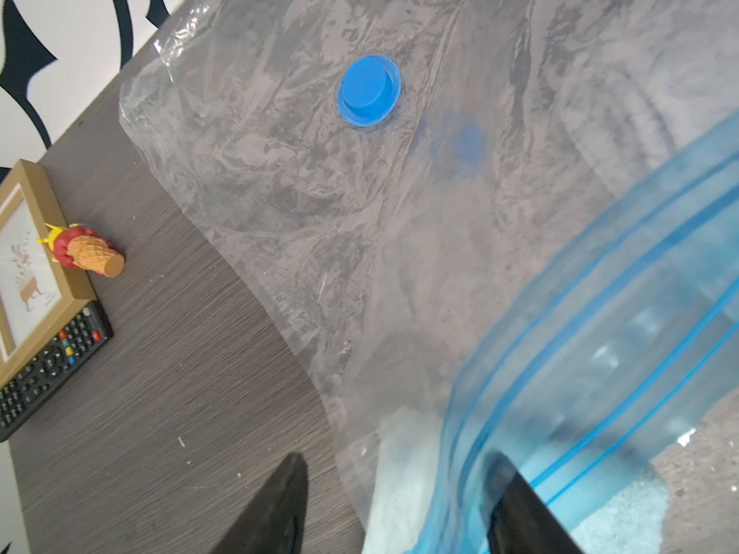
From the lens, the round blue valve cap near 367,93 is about 10in away.
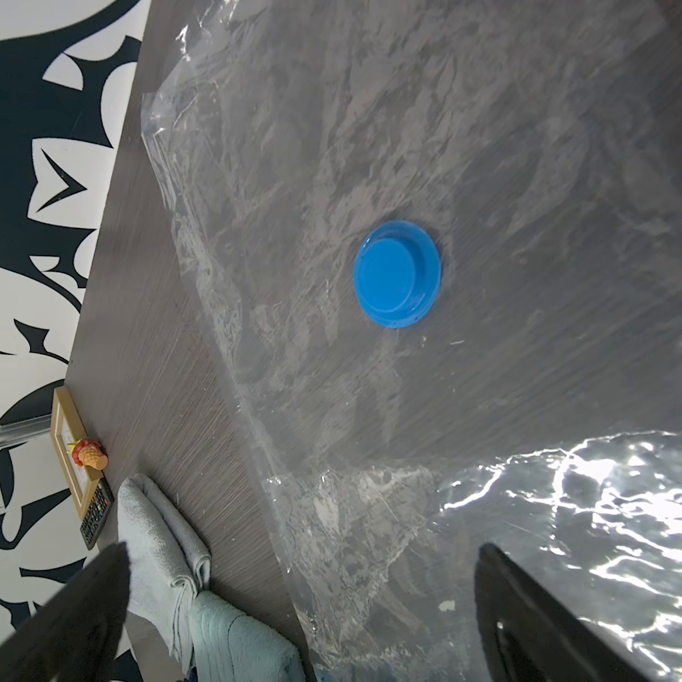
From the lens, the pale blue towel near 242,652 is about 14in away.
